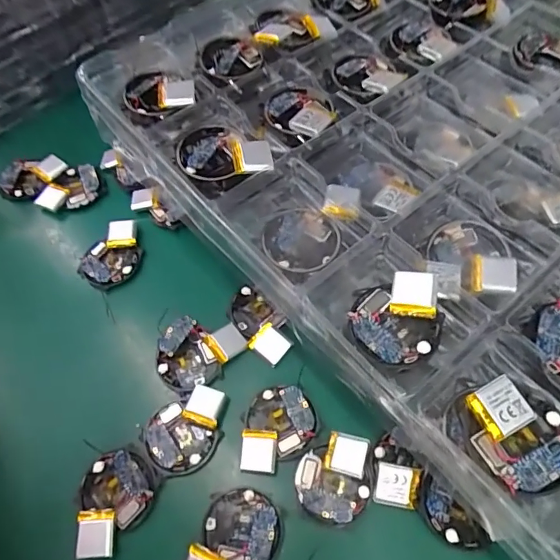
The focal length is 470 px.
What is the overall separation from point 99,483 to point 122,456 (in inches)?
0.84

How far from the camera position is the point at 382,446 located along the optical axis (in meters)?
0.269

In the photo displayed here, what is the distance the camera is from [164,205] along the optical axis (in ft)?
1.195

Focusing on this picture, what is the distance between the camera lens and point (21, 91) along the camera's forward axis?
17.16 inches

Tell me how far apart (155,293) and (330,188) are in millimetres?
196

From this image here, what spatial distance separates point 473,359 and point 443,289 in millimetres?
37

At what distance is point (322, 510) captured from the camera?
0.826 ft

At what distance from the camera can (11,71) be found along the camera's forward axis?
0.411 m

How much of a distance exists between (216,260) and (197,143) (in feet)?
0.340

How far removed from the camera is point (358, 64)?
327mm

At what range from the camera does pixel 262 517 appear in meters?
0.250

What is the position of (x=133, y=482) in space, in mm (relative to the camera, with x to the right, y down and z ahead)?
(-83, 114, 264)

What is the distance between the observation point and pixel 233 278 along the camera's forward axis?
374 mm

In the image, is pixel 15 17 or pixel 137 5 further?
pixel 137 5

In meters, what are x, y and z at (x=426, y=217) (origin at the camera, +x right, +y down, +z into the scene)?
(0.084, -0.036, 0.268)

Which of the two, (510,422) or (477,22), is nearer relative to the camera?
(510,422)

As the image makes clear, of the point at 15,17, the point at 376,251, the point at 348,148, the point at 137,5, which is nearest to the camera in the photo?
the point at 376,251

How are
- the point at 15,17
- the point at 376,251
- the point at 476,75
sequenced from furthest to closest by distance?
the point at 15,17 → the point at 476,75 → the point at 376,251

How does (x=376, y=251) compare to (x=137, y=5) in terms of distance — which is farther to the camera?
(x=137, y=5)

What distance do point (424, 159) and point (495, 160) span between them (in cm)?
4.5

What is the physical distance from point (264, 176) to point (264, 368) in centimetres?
12.1

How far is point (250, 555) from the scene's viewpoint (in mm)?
244

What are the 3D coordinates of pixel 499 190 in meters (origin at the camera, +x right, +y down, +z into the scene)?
(0.134, -0.055, 0.285)
